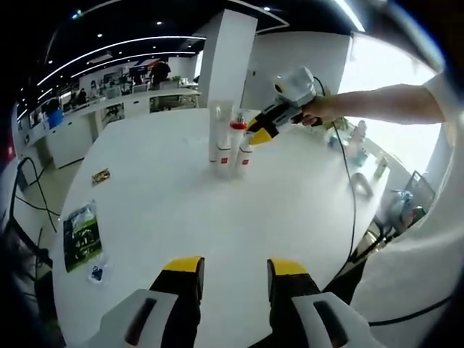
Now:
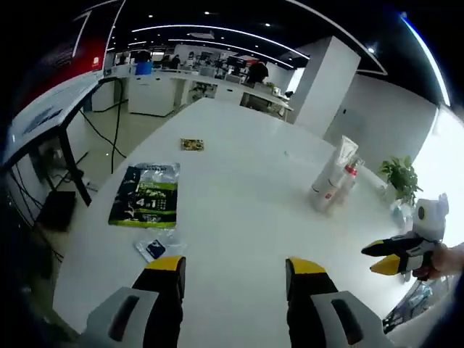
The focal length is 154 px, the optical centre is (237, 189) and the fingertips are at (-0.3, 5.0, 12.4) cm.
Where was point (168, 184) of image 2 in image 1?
[89, 220]
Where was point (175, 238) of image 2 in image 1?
[105, 259]
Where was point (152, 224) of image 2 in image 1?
[89, 256]
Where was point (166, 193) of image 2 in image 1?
[90, 228]
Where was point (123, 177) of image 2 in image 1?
[63, 232]
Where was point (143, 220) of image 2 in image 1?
[84, 256]
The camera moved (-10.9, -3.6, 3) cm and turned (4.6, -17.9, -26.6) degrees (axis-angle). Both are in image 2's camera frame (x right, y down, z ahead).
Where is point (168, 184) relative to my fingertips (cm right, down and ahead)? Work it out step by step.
Same point in image 1: (89, 220)
Lens distortion: too large to triangulate
Estimated depth ≈ 26.8 cm
Right of the camera ≈ -13.0 cm
Down from the camera ≈ -1.0 cm
From the fingertips = (right, down, depth) - fingertips = (-13.0, -1.0, 26.8) - (-0.3, 5.0, 12.4) = (-12.7, -6.0, 14.4) cm
If I closed now, would that point be between the fingertips? no
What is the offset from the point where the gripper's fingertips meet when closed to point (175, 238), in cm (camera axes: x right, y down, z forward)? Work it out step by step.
Same point in image 1: (105, 259)
Lens distortion: too large to triangulate
Estimated depth ≈ 20.1 cm
Right of the camera ≈ -9.0 cm
Down from the camera ≈ 7.0 cm
From the fingertips = (right, down, depth) - fingertips = (-9.0, 7.0, 20.1) - (-0.3, 5.0, 12.4) = (-8.7, 2.0, 7.7) cm
If I closed now, would that point be between the fingertips? no
